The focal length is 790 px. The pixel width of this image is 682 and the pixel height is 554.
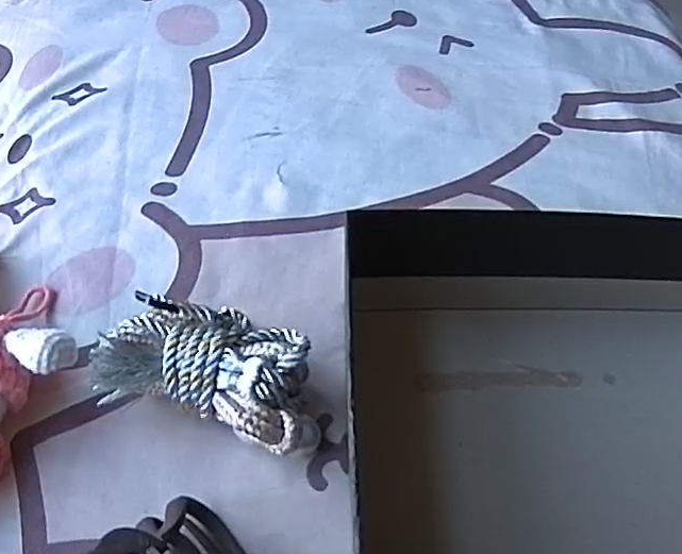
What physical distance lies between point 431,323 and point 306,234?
84 millimetres

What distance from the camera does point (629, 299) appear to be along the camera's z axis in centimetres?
37.1

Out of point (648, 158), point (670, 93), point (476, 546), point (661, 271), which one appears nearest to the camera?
point (476, 546)

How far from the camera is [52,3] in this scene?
21.86 inches

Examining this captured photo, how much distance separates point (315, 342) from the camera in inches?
14.52

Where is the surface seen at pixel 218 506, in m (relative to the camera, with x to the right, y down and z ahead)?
(-0.052, 0.095, 0.320)

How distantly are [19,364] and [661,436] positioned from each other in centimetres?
29.0

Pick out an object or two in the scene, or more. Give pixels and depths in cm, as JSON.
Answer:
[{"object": "cartoon-print sheet", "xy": [299, 122], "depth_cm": 46.7}]

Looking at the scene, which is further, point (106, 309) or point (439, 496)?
point (106, 309)

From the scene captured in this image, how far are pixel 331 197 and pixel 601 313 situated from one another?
15.5 cm

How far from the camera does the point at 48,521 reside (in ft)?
1.031

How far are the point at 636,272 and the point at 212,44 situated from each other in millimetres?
322

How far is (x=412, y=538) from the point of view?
0.307 meters

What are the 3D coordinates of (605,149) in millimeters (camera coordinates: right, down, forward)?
(158, -80, 458)

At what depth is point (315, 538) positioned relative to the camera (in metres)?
0.310

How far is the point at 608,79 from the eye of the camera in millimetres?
504

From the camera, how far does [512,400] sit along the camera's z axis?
347 millimetres

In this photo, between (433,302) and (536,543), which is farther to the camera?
(433,302)
